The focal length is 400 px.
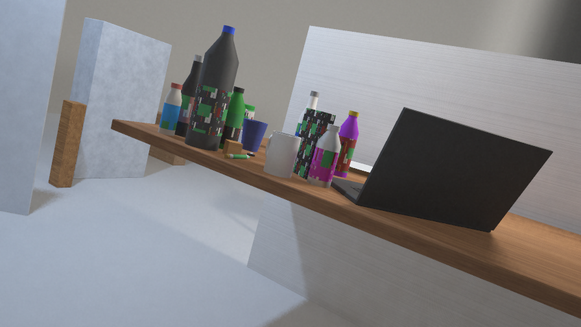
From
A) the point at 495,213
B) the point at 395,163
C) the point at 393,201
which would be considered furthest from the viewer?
the point at 495,213

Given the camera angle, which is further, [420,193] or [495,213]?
[495,213]

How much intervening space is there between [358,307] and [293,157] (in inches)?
41.34

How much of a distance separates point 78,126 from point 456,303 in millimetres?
2224

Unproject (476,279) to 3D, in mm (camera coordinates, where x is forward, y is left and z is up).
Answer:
(1474, -688, -429)

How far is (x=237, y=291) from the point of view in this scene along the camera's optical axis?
1.721 m

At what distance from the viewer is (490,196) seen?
84.7 centimetres

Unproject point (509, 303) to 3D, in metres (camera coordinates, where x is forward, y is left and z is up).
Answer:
(1.418, -0.782, -0.498)

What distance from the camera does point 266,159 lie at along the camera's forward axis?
0.918 m

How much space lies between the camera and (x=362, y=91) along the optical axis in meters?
1.703

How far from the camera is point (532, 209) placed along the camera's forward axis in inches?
54.66

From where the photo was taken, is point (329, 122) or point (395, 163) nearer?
point (395, 163)

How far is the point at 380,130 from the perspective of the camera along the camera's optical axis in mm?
1661

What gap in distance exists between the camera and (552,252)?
87.6cm

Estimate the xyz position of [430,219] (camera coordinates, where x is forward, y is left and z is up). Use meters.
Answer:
(0.860, -0.302, -0.121)

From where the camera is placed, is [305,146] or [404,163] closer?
[404,163]

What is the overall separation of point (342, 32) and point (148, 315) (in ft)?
4.497

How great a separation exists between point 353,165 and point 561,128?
71.0 centimetres

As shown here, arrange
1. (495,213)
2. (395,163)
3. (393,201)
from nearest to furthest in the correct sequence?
(395,163)
(393,201)
(495,213)

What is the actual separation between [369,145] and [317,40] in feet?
1.782

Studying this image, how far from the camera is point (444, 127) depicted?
740 millimetres

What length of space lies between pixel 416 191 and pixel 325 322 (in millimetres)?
1046

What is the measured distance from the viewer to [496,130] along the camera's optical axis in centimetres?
144.7
